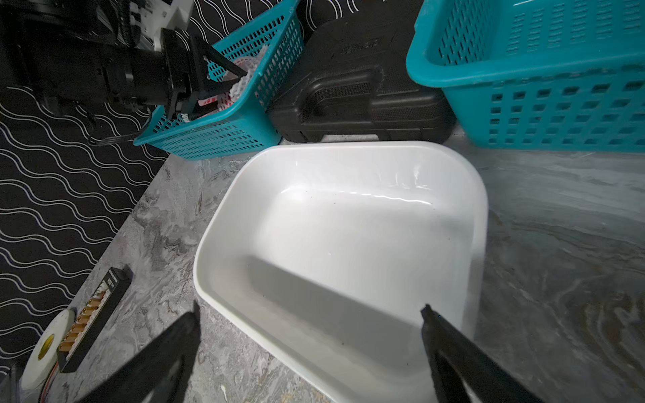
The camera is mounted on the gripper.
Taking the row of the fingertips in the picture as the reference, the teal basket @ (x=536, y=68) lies above it.
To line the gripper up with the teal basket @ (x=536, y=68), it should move 106 mm to the right and 91 mm up.
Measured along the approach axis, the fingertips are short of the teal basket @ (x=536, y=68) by 60 mm.
